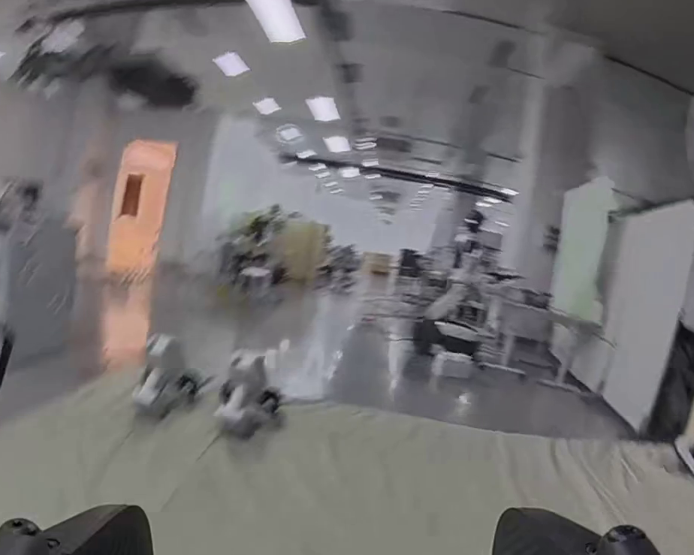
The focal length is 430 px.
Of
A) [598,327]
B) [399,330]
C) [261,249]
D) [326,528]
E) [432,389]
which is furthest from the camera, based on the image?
[261,249]

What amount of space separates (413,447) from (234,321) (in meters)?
3.758

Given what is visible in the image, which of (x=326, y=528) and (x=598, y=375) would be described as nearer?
(x=326, y=528)

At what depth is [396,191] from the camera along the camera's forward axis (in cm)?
742.8

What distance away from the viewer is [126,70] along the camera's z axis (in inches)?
229.69

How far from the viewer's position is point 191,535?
1.757ft

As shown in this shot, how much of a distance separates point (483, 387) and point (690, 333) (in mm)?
2226

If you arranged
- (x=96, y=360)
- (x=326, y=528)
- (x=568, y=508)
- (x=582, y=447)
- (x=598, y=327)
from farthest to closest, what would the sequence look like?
(x=598, y=327)
(x=96, y=360)
(x=582, y=447)
(x=568, y=508)
(x=326, y=528)

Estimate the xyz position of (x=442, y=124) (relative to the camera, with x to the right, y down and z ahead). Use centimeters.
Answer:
(168.8, -274.0, 721.7)

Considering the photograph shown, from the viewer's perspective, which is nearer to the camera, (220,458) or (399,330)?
(220,458)

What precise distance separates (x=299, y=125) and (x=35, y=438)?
292.59 inches

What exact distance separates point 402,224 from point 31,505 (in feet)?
23.725

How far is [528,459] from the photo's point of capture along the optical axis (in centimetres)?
101.8

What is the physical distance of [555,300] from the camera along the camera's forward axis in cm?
443.6

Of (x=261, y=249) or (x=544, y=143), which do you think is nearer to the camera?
(x=544, y=143)

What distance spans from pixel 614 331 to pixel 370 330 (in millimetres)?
2866

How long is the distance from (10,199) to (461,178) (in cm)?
675.9

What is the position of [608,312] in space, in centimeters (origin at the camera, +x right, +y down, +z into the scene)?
(255.2, 28.0, 366.6)

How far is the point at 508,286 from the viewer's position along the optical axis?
14.483 ft

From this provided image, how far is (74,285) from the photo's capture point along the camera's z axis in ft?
7.834

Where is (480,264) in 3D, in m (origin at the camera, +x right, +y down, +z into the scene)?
(1.370, -0.147, 4.269)

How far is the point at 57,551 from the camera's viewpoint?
0.186 ft

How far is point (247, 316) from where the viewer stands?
4778 mm
